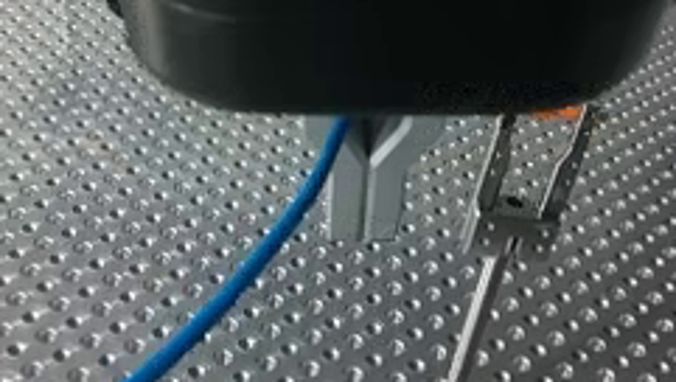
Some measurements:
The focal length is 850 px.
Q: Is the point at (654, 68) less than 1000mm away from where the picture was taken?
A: Yes
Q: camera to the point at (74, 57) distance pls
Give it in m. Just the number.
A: 0.579
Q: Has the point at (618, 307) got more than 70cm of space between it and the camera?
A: No
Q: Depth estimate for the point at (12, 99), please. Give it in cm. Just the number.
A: 52.9
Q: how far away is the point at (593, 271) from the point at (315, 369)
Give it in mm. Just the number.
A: 175
